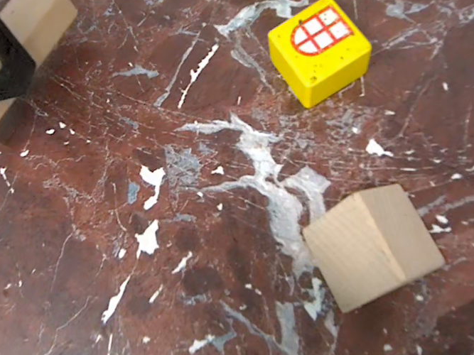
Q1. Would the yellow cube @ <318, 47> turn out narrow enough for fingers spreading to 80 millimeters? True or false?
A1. true

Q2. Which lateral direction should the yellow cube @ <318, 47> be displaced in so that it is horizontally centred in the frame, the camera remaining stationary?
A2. left

